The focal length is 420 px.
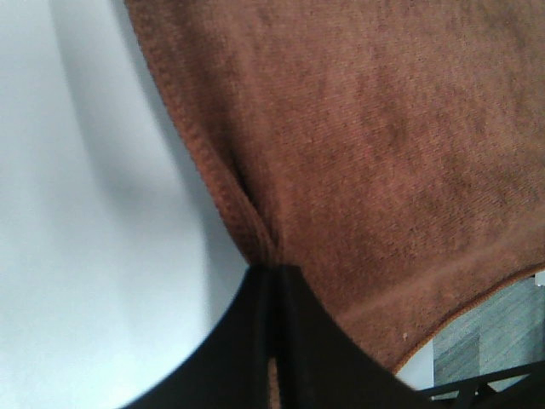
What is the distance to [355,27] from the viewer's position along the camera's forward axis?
0.593ft

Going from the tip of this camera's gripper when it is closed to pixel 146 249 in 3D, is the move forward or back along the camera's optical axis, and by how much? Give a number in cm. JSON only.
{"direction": "forward", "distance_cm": 2.3}

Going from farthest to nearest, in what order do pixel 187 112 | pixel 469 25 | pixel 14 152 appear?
1. pixel 469 25
2. pixel 187 112
3. pixel 14 152

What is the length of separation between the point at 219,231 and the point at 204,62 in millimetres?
61

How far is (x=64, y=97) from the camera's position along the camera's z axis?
0.401 ft

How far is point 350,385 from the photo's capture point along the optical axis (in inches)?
2.55

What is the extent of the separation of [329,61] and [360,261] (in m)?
0.088

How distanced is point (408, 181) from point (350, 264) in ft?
0.173

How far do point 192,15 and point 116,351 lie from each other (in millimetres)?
115

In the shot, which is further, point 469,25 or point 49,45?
point 469,25

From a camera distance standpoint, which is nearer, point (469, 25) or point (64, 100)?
point (64, 100)

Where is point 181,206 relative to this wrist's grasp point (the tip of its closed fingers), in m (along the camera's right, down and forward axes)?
(-0.031, -0.024, 0.027)

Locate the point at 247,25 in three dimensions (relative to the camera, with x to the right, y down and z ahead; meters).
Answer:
(-0.008, -0.058, 0.152)

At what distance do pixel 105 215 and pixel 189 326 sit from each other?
0.054 metres

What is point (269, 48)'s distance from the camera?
15.9 cm

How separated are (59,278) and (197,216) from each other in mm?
48

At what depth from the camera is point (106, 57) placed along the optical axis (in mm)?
127

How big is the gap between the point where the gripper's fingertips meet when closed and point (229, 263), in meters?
0.045

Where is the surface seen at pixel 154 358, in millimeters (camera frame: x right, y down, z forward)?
(-42, 62, 153)

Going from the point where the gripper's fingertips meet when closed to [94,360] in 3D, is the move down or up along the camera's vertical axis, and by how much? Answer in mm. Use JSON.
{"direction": "down", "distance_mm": 26}

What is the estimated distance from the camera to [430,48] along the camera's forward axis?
0.682ft

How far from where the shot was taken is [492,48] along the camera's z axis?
23.7cm

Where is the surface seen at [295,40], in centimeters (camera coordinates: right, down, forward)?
(0.9, -5.7, 16.5)

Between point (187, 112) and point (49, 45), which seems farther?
point (187, 112)

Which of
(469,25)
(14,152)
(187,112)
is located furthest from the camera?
(469,25)

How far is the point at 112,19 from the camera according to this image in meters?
0.127

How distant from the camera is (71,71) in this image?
122 mm
